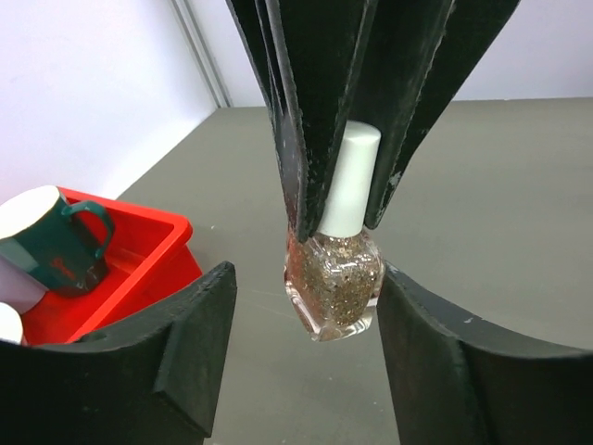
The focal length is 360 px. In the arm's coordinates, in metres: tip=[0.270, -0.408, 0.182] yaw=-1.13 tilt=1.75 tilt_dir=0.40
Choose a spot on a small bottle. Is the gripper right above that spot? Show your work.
Small bottle: at (334, 271)
Going straight down, the gripper lands at: (368, 427)
Error right in the picture ≈ 0.018 m (as if seen from straight overhead; perspective puts the point's pixel left of the landing spot)
Error up in the picture ≈ -0.032 m (as if seen from straight overhead; perspective puts the point's pixel above the landing spot)
Picture right, in the arm's axes = (cos(yaw), sin(yaw)) = (cos(-1.13), sin(-1.13)) = (0.427, -0.904)
Picture up, in the arm's axes = (-sin(yaw), cos(yaw)) = (0.904, 0.427)
Move = error right × picture right + error up × picture up = 0.018 × (0.427, -0.904) + (-0.032) × (0.904, 0.427) = (-0.021, -0.030) m
Target = tip + move = (0.270, -0.408) + (-0.021, -0.030) = (0.249, -0.438) m
Distance to move = √((-0.021)² + (-0.030)²) = 0.037 m
Lined up (within 0.02 m)? 0.037 ≥ 0.02, so no
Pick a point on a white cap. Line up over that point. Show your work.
White cap: at (343, 220)
Going straight down, the gripper lands at: (368, 427)
Error right in the picture ≈ 0.024 m (as if seen from straight overhead; perspective puts the point's pixel left of the landing spot)
Error up in the picture ≈ -0.025 m (as if seen from straight overhead; perspective puts the point's pixel above the landing spot)
Picture right, in the arm's axes = (cos(yaw), sin(yaw)) = (cos(-1.13), sin(-1.13)) = (0.427, -0.904)
Picture up, in the arm's axes = (-sin(yaw), cos(yaw)) = (0.904, 0.427)
Move = error right × picture right + error up × picture up = 0.024 × (0.427, -0.904) + (-0.025) × (0.904, 0.427) = (-0.012, -0.032) m
Target = tip + move = (0.270, -0.408) + (-0.012, -0.032) = (0.258, -0.440) m
Distance to move = √((-0.012)² + (-0.032)²) = 0.034 m
Already lined up (within 0.02 m)? 0.034 ≥ 0.02, so no
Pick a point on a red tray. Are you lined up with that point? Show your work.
Red tray: at (151, 263)
Going straight down, the gripper lands at: (368, 427)
Error right in the picture ≈ -0.160 m
Error up in the picture ≈ 0.114 m
Picture right, in the arm's axes = (cos(yaw), sin(yaw)) = (cos(-1.13), sin(-1.13)) = (0.427, -0.904)
Picture up, in the arm's axes = (-sin(yaw), cos(yaw)) = (0.904, 0.427)
Move = error right × picture right + error up × picture up = -0.160 × (0.427, -0.904) + 0.114 × (0.904, 0.427) = (0.035, 0.193) m
Target = tip + move = (0.270, -0.408) + (0.035, 0.193) = (0.305, -0.215) m
Distance to move = √(0.035² + 0.193²) = 0.196 m
Lined up (within 0.02 m)? 0.196 ≥ 0.02, so no
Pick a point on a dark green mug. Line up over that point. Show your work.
Dark green mug: at (46, 240)
Going straight down, the gripper lands at: (368, 427)
Error right in the picture ≈ -0.288 m
Error up in the picture ≈ 0.161 m
Picture right, in the arm's axes = (cos(yaw), sin(yaw)) = (cos(-1.13), sin(-1.13)) = (0.427, -0.904)
Picture up, in the arm's axes = (-sin(yaw), cos(yaw)) = (0.904, 0.427)
Move = error right × picture right + error up × picture up = -0.288 × (0.427, -0.904) + 0.161 × (0.904, 0.427) = (0.023, 0.329) m
Target = tip + move = (0.270, -0.408) + (0.023, 0.329) = (0.293, -0.079) m
Distance to move = √(0.023² + 0.329²) = 0.330 m
Already lined up (within 0.02 m)? 0.330 ≥ 0.02, so no
